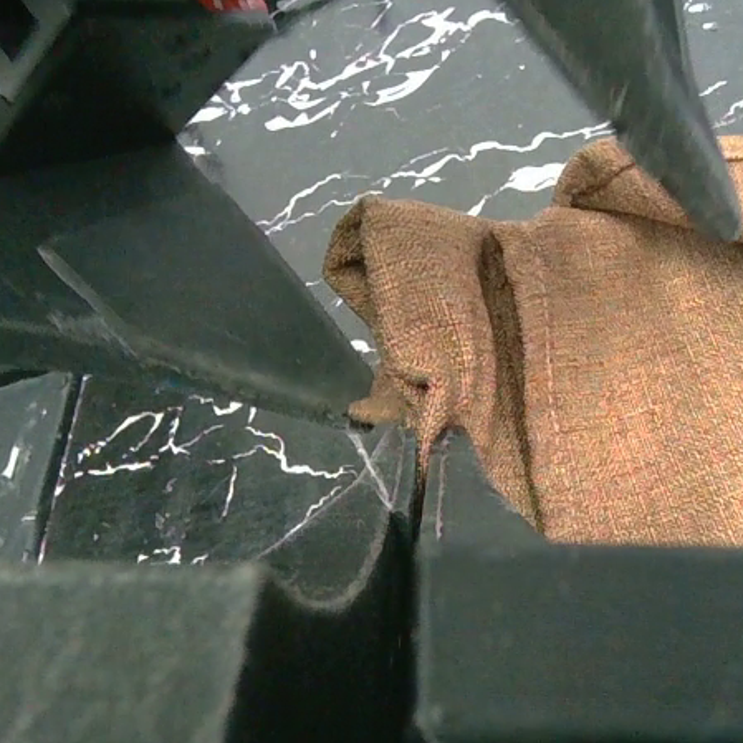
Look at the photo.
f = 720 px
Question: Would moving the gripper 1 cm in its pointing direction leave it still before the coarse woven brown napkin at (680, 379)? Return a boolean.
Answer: True

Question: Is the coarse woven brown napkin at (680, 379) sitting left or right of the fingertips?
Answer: Right

